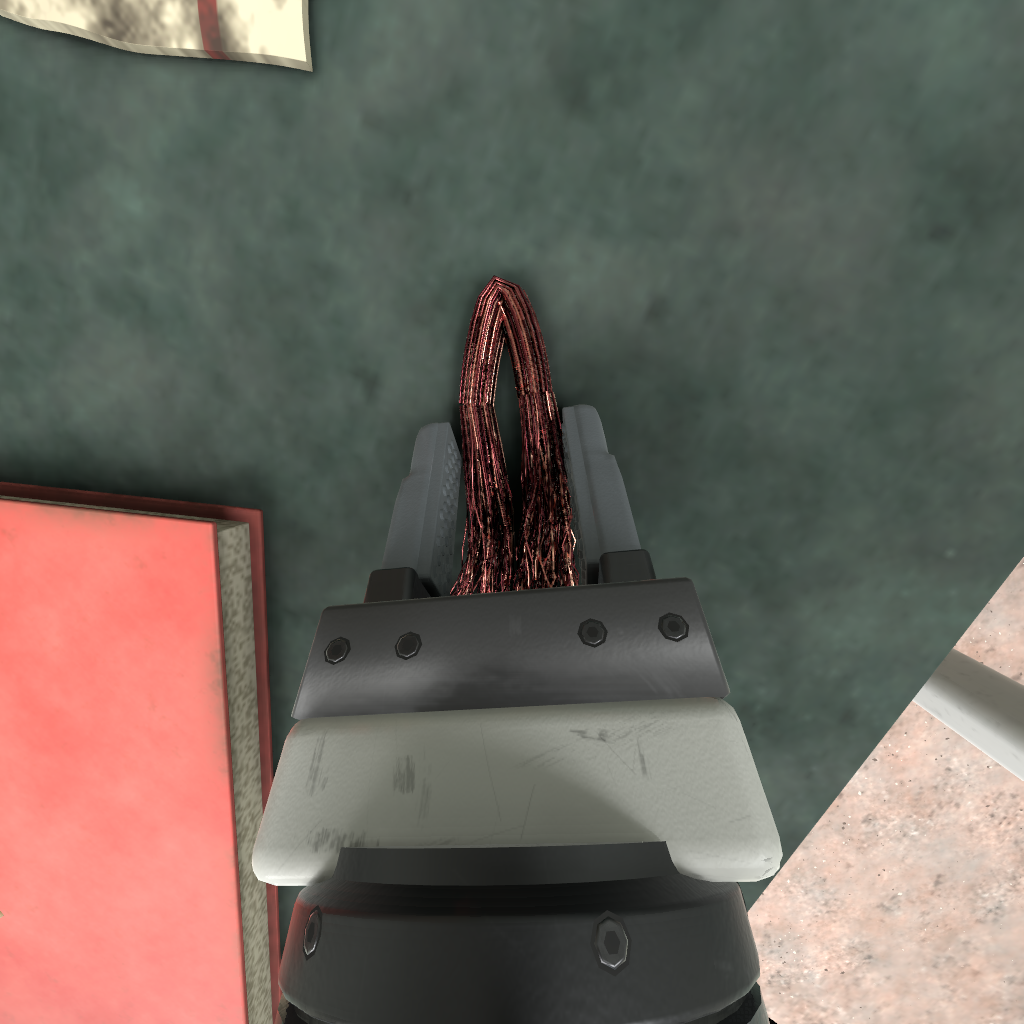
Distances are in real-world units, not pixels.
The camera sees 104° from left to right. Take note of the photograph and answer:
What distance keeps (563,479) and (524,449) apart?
1.8 centimetres

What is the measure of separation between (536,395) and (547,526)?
4.1cm

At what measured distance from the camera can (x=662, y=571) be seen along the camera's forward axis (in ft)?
0.461

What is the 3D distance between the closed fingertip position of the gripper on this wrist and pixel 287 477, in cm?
8.4

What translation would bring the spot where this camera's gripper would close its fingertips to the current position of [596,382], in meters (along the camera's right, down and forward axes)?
(0.029, -0.018, 0.002)

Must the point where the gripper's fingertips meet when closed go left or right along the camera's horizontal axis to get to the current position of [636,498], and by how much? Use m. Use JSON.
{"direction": "right", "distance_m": 0.044}

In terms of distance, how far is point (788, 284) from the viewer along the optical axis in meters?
0.120

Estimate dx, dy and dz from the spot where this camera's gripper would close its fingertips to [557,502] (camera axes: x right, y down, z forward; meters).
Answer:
(0.016, 0.022, 0.002)

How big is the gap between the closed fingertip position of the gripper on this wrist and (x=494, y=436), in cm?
0.5

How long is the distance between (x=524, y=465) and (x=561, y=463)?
0.043ft

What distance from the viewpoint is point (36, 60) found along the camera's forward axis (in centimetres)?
12.6

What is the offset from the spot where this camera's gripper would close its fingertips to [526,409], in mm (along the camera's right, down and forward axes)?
(6, -7, -4)

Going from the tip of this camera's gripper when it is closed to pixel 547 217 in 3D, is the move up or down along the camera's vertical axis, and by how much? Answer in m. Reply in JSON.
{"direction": "up", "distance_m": 0.066}

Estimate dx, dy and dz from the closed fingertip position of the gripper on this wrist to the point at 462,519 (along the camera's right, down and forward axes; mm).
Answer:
(-17, 28, 15)

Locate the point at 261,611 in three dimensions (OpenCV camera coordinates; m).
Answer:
(-0.098, 0.039, 0.155)

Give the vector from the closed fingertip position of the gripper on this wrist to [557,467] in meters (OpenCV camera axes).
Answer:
(0.016, 0.011, 0.001)

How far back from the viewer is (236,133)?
12.5 centimetres

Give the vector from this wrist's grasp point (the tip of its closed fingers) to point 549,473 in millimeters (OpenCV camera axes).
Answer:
(13, 13, -2)

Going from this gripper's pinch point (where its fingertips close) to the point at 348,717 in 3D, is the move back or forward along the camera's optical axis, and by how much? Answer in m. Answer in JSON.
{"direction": "back", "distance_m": 0.065}

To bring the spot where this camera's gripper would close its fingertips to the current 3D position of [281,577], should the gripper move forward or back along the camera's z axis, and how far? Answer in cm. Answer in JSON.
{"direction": "forward", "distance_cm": 2.6}
